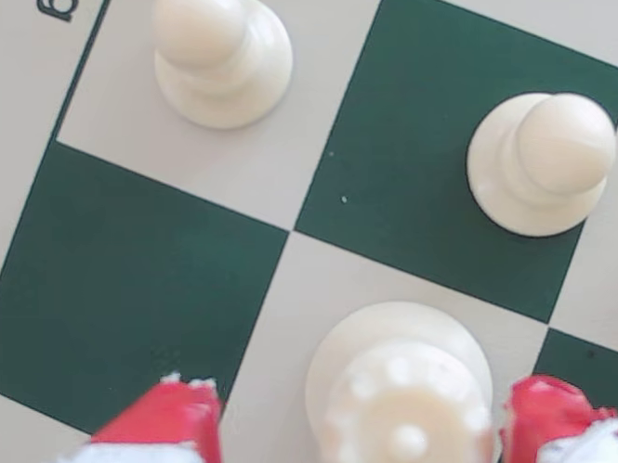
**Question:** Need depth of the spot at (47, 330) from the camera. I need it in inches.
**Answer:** approx. 6.3in

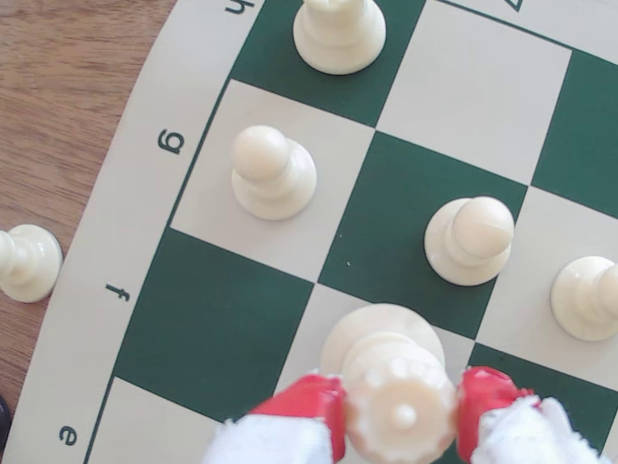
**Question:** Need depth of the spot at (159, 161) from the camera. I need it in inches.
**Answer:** approx. 7.1in

